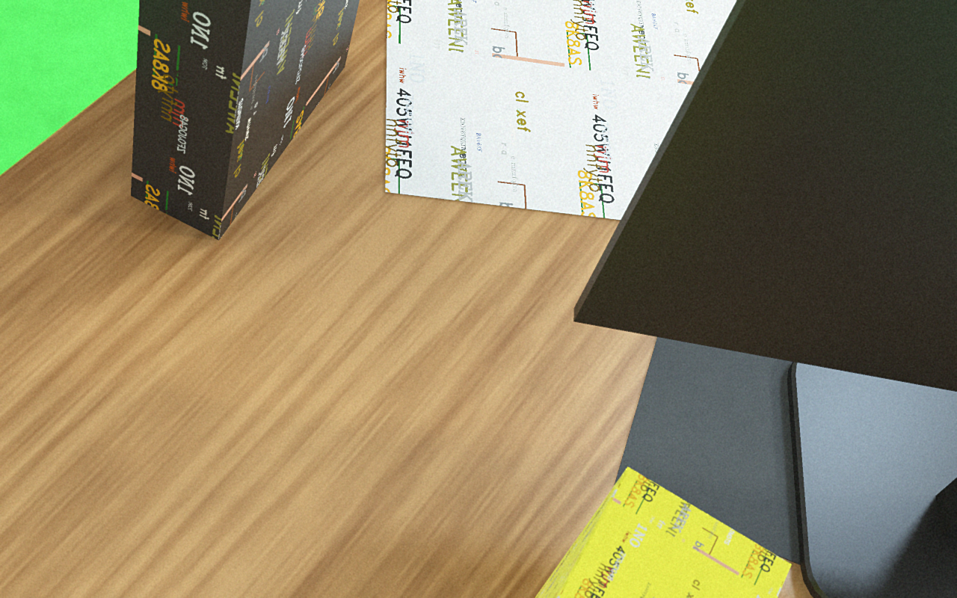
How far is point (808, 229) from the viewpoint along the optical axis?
0.61m

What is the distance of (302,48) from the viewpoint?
2.531 ft

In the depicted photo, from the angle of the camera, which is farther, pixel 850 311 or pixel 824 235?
pixel 850 311

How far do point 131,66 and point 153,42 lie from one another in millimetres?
1290

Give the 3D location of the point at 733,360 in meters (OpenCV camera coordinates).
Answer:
(0.151, 0.037, 0.836)

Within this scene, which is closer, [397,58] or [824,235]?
[824,235]

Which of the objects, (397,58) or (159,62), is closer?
(159,62)

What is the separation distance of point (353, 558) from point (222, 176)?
214 millimetres

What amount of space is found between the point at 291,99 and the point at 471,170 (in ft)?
0.42

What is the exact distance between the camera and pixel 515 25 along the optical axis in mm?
946

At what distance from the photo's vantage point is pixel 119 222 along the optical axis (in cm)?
79.2

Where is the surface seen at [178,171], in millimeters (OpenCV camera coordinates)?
(-163, -69, 766)

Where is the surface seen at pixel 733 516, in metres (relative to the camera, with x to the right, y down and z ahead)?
(0.140, 0.120, 0.778)

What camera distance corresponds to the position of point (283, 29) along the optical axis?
2.355ft

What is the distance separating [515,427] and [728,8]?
39.2 cm

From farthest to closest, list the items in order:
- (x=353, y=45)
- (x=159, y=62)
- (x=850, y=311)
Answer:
1. (x=353, y=45)
2. (x=159, y=62)
3. (x=850, y=311)

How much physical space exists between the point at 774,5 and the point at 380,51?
0.44 meters

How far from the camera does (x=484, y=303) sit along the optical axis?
819 millimetres

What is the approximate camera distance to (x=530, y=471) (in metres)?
0.77

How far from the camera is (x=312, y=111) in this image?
86.6cm

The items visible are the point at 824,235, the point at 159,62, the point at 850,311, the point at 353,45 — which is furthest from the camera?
the point at 353,45

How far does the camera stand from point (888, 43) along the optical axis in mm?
518

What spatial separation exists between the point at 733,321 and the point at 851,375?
0.19 metres
